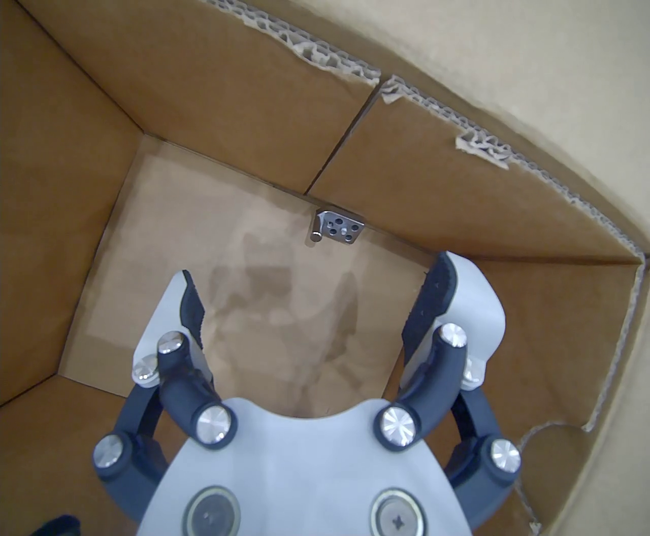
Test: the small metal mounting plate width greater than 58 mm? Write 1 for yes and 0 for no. 0
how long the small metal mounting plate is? 45 mm
